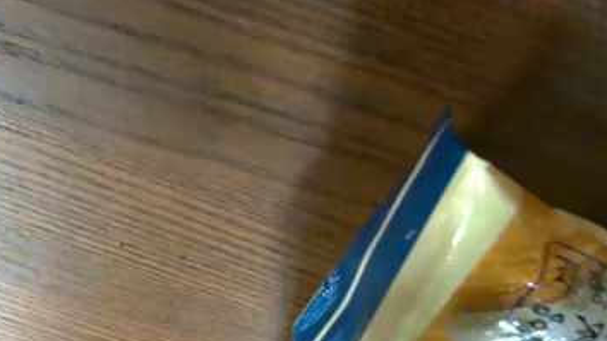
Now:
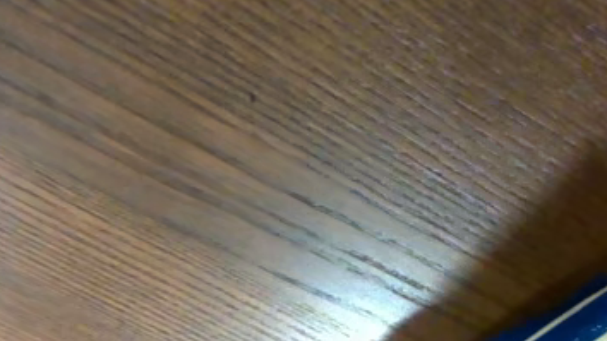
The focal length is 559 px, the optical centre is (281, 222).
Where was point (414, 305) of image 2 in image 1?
[307, 149]
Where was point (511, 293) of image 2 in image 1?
[422, 110]
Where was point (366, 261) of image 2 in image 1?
[229, 100]
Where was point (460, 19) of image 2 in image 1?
out of view
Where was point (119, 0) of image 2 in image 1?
out of view
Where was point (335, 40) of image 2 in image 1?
out of view
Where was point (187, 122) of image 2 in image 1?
out of view
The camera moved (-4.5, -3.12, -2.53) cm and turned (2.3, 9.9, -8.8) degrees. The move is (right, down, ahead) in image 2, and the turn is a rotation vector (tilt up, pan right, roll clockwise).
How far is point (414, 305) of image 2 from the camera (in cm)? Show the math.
In image 1: (307, 149)
Lens distortion: small
Without the rotation = (307, 149) rotated by (-2.3, -9.9, 8.8) degrees = (220, 169)
Parallax in x = 220 - 414 = -194 px
Pixels from centre = 220 - 281 = -61 px
Depth = (focal length * move right - pixels from centre * move ahead) / parallax = (559 * (-4.5) - (-61) * (-2.53)) / (-194) = (-2515.5 - 154.33) / (-194) = -2669.83 / (-194) = 13.8 cm
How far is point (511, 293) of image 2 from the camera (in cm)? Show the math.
In image 1: (422, 110)
Lens distortion: small
Without the rotation = (422, 110) rotated by (-2.3, -9.9, 8.8) degrees = (335, 151)
Parallax in x = 335 - 511 = -176 px
Pixels from centre = 335 - 281 = 54 px
Depth = (focal length * move right - pixels from centre * move ahead) / parallax = (559 * (-4.5) - 54 * (-2.53)) / (-176) = (-2515.5 - (-136.62)) / (-176) = -2378.88 / (-176) = 13.5 cm
